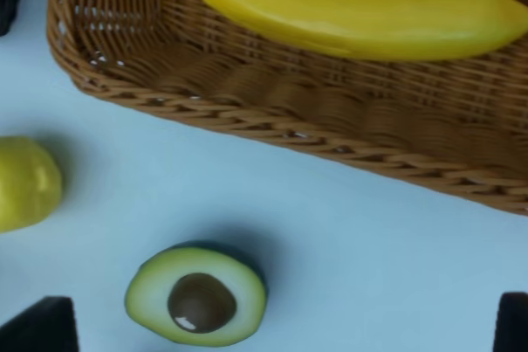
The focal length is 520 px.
### Where's the avocado relative to the claw, left or right?
left

### After a 200 mm push forward along its pointing axis, is the end effector still shy of the avocado? (yes/no)
no

